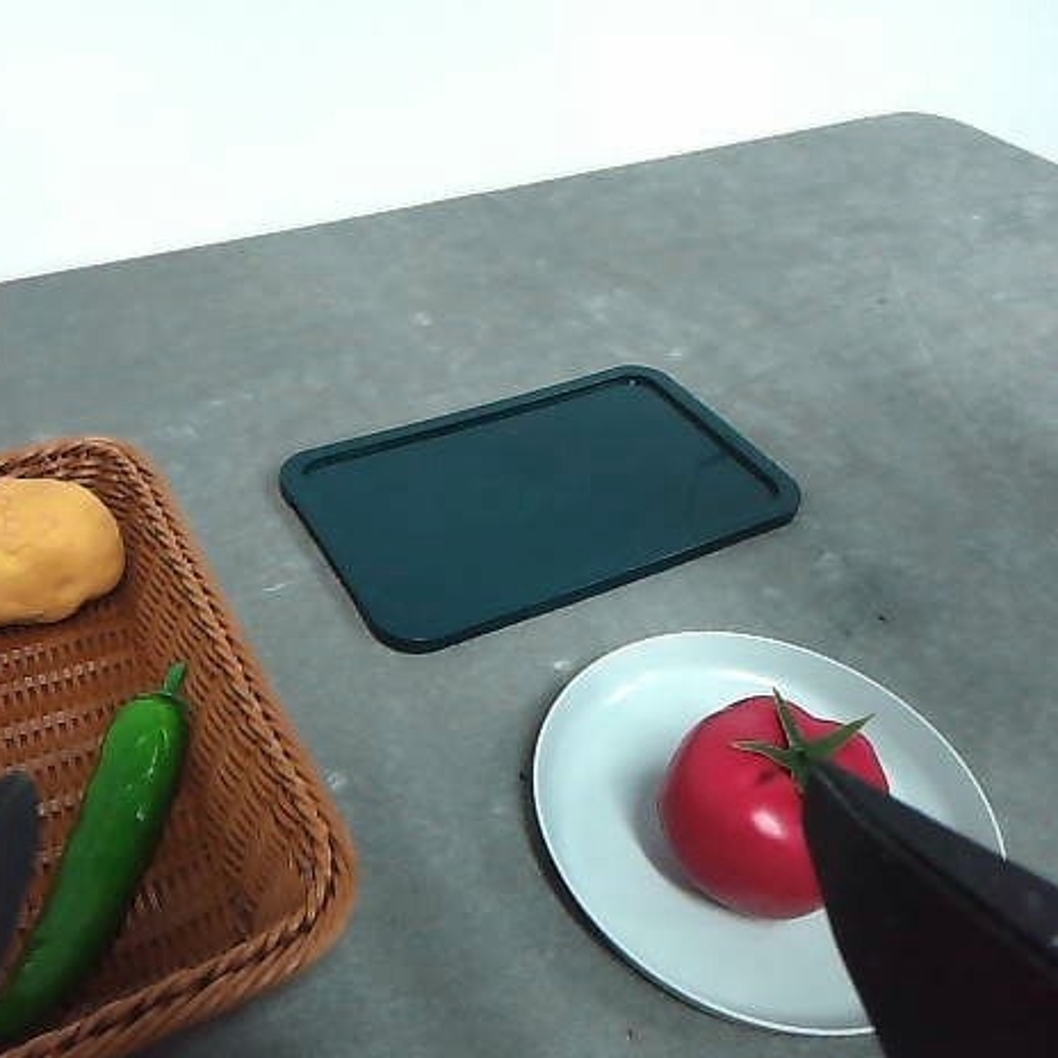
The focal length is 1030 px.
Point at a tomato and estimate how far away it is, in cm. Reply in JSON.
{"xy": [742, 810], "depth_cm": 36.8}
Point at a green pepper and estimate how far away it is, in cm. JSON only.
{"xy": [108, 840], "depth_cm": 37.1}
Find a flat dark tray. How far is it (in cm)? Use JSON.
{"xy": [543, 500], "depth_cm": 58.0}
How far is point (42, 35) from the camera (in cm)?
65.4
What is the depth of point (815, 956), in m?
0.389
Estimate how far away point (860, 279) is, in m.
0.806
